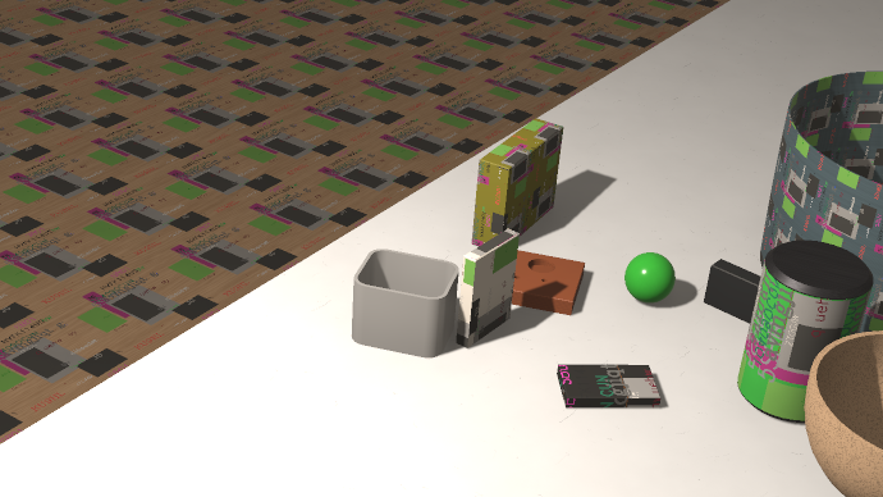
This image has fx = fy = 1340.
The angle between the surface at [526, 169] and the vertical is 0 deg.
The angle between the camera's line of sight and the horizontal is 30 deg.
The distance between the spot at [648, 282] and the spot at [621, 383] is 0.118 meters.
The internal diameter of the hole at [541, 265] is 0.022 meters.
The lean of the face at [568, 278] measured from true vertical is 90 deg.
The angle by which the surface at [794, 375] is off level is 90 deg.
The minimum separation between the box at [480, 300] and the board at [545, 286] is 0.017 meters.
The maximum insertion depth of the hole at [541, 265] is 0.006 meters.
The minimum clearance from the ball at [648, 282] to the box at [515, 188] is 0.107 meters.
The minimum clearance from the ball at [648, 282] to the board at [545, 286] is 0.034 meters.
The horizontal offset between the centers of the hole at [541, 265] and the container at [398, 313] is 0.137 meters.
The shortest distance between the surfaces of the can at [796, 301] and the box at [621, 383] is 0.063 meters.
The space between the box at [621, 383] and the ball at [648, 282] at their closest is 0.086 meters.
